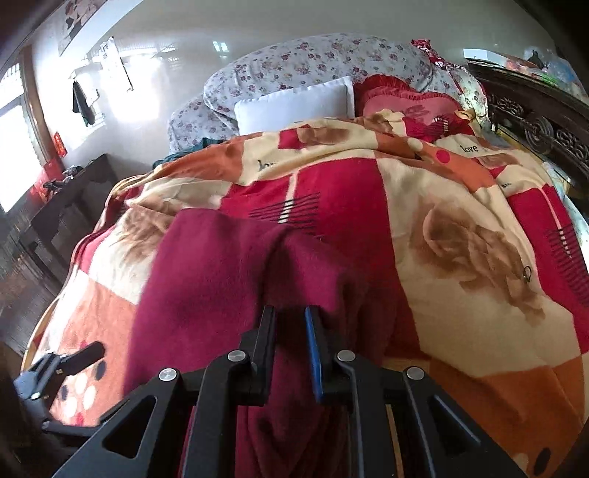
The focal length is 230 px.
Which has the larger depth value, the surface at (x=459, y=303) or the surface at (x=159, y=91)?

The surface at (x=159, y=91)

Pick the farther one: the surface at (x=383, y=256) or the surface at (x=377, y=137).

The surface at (x=377, y=137)

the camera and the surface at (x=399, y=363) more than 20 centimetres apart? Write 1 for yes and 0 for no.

0

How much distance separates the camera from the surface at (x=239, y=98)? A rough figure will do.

Roughly 68 centimetres

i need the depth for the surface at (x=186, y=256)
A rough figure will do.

Roughly 16 centimetres

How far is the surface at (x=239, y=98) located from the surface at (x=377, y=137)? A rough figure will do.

Roughly 61 centimetres

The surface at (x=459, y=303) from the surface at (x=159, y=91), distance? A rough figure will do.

Roughly 153 centimetres

